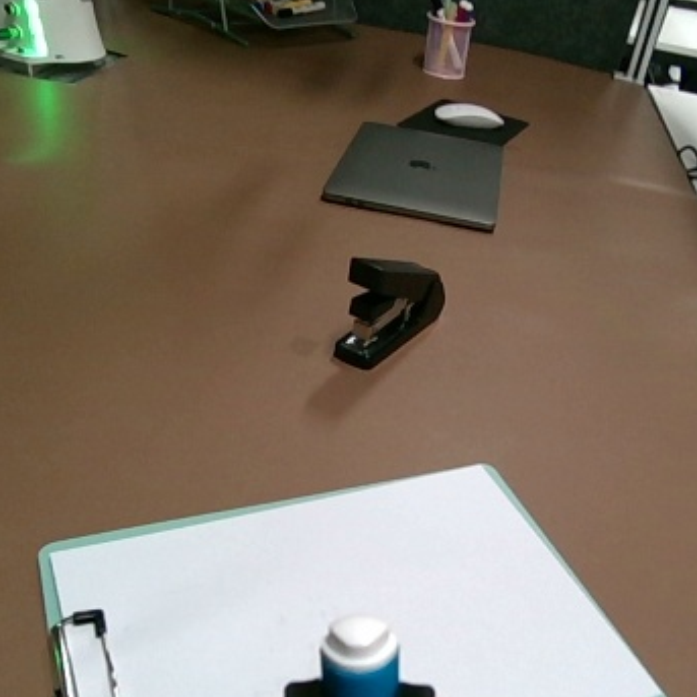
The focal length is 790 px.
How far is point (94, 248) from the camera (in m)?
0.758
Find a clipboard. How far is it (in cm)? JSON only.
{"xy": [210, 610], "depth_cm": 44.4}
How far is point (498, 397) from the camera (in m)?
0.663
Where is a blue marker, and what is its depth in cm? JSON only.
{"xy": [358, 651], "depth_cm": 14.6}
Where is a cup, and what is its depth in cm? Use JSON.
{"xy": [448, 35], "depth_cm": 145.9}
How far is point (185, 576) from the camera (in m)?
0.460
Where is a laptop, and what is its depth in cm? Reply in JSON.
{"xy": [395, 171], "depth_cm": 101.9}
